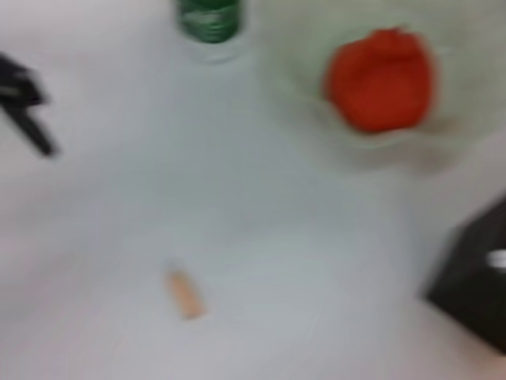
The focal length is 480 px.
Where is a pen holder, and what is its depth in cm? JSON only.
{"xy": [474, 294], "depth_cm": 29.2}
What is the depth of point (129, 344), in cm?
33.6
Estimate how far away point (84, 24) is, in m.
0.435
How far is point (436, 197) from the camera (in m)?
0.404
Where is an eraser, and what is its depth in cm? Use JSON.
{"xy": [183, 295], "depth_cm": 35.2}
